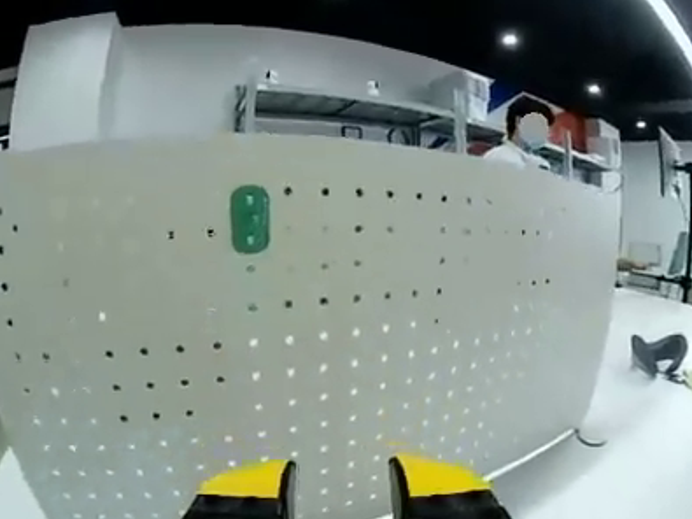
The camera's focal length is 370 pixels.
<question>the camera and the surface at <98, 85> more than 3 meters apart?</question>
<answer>No</answer>
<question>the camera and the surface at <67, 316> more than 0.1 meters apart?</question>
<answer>Yes</answer>
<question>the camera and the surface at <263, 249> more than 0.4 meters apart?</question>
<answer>No</answer>
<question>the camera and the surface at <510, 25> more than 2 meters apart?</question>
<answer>Yes</answer>
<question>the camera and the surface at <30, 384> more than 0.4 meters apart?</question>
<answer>No</answer>
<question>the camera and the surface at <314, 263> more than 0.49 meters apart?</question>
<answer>No</answer>
